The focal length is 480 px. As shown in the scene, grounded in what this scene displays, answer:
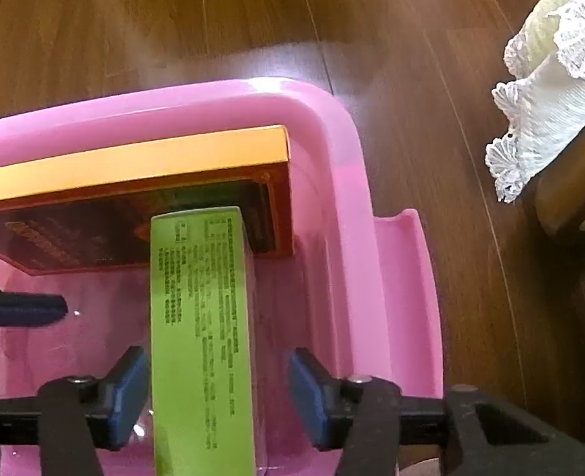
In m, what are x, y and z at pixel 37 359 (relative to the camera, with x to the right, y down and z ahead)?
(-0.160, 0.078, 0.266)

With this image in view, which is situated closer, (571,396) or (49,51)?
(571,396)

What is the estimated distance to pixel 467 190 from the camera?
1.695ft

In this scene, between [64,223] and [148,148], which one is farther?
[64,223]

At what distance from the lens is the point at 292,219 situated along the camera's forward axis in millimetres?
247

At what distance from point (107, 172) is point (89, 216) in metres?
0.036

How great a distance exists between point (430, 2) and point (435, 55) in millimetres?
106

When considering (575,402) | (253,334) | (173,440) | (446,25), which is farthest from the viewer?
(446,25)

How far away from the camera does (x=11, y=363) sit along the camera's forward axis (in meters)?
0.265

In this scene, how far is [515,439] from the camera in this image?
0.078 m

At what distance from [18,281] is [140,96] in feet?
0.575

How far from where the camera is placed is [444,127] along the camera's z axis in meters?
0.546

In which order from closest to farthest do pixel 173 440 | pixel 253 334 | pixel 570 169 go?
pixel 173 440 < pixel 253 334 < pixel 570 169

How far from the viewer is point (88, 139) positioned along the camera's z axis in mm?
182

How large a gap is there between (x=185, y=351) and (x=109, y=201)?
2.73 inches

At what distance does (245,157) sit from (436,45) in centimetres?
51.8

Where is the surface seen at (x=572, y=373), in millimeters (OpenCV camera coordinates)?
(307, 141, 440)

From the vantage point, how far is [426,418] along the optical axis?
0.086m

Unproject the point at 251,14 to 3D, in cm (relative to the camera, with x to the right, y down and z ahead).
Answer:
(-5.0, -31.1, 61.7)

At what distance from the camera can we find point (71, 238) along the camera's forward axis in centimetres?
22.5

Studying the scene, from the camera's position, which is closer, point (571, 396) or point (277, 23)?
point (571, 396)

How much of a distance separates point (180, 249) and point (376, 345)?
0.095 m

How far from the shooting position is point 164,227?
0.665ft
